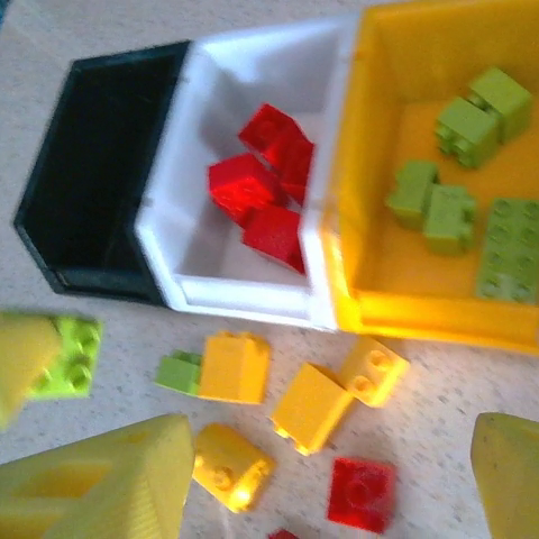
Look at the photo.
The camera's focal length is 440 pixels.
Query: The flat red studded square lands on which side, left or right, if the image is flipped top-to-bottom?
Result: right
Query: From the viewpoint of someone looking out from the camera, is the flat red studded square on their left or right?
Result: right
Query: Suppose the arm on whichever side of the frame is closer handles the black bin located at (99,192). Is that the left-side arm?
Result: yes
